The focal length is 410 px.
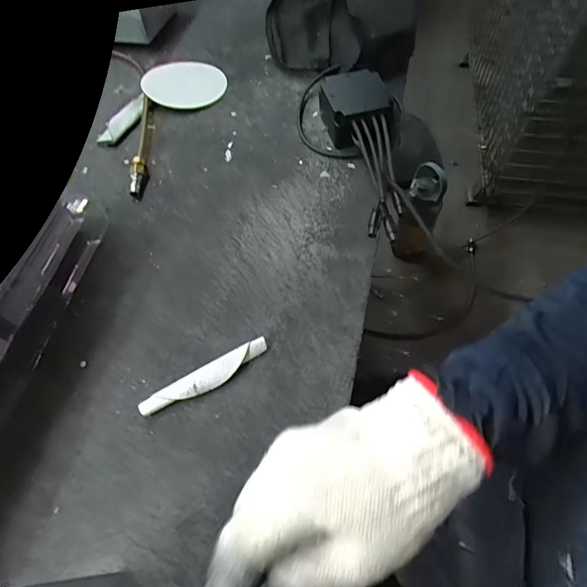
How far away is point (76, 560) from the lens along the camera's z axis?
31.0 centimetres

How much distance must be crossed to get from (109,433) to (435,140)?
97.62 inches

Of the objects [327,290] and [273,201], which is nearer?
[327,290]

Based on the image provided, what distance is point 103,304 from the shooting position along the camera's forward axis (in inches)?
16.50

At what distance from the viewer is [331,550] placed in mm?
209

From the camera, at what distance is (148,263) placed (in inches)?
17.37

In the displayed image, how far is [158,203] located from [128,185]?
51mm

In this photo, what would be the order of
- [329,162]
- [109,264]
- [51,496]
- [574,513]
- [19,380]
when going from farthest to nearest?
[329,162], [109,264], [19,380], [51,496], [574,513]

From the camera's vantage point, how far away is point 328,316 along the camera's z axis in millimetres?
398

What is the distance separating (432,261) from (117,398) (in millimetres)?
1301

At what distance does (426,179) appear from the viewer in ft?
4.019

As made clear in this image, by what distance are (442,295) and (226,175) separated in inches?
42.64

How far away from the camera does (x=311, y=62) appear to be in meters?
0.594

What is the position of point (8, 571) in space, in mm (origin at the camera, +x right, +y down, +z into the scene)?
(-208, 202, 308)

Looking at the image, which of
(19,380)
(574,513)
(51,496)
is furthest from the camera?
(19,380)

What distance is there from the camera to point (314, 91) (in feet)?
1.899

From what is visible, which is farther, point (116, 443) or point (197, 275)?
point (197, 275)

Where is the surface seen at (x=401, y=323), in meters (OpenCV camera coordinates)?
(0.349, 0.097, 1.329)

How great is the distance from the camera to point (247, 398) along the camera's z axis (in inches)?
14.23

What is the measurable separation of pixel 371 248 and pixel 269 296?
12.0 centimetres

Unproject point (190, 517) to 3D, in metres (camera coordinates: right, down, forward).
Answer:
(-0.079, 0.171, 0.320)

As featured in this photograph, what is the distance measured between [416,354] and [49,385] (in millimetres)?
1062

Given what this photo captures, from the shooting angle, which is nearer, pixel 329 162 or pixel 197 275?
pixel 197 275
